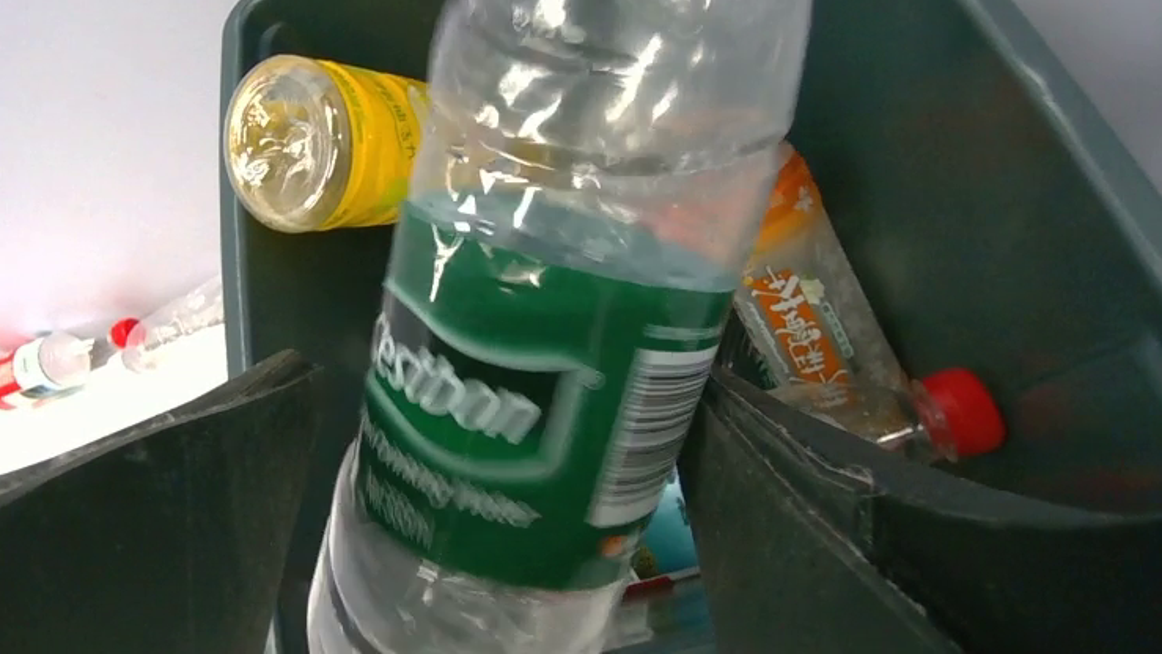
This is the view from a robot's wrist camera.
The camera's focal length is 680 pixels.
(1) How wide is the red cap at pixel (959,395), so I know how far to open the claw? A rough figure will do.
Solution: About 0.02 m.
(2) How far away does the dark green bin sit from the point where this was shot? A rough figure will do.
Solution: About 0.21 m.
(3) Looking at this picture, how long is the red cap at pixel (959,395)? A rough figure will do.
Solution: About 0.03 m.
